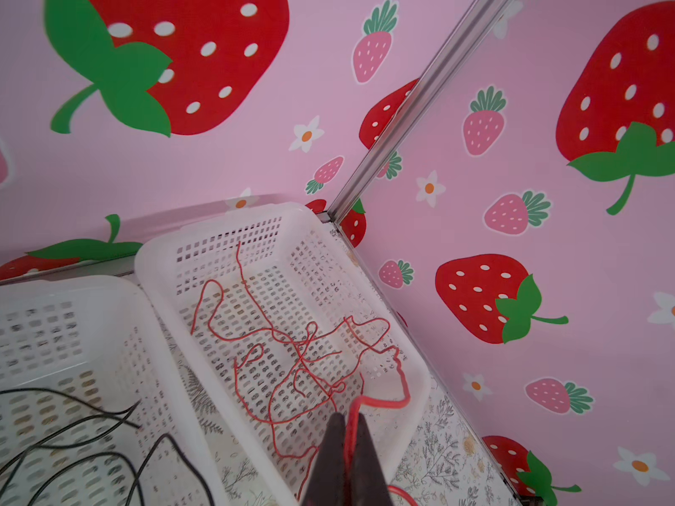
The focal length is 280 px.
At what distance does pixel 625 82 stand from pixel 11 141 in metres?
0.637

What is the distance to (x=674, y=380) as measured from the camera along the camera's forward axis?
0.372m

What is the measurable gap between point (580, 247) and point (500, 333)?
0.634ft

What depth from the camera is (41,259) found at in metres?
0.330

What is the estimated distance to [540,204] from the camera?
0.433 meters

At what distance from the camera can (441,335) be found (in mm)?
605

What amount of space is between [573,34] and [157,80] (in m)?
0.498

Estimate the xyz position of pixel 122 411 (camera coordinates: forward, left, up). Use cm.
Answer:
(28.5, 21.4, -14.8)

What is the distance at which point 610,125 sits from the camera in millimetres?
364

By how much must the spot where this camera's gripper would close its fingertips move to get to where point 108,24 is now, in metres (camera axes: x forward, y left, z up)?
(0.129, 0.169, 0.210)

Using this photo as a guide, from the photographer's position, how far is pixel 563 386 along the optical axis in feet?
1.531

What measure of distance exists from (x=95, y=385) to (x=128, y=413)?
5.3 cm

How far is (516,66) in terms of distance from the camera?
0.419 m

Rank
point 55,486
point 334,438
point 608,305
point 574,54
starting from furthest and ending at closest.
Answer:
point 608,305 > point 574,54 > point 55,486 > point 334,438

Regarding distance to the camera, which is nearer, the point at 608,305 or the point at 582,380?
the point at 608,305

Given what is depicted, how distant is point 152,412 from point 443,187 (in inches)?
20.46

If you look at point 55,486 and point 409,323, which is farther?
point 409,323

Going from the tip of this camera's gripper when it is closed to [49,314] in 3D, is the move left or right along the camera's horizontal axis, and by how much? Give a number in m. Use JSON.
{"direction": "left", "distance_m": 0.250}

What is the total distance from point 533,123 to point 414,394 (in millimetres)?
412

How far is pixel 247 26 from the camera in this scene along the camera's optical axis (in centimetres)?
27.6

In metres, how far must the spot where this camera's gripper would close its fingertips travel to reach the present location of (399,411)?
0.332

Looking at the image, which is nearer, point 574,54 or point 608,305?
point 574,54

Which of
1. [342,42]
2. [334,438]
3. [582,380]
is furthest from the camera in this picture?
[582,380]

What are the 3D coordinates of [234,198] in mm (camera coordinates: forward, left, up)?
(457, 161, 78)

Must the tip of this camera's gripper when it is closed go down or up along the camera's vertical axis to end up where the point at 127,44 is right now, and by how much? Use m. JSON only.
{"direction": "up", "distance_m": 0.207}

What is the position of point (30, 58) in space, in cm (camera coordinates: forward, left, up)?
(21.0, 21.1, 12.6)

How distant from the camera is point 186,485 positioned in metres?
0.221
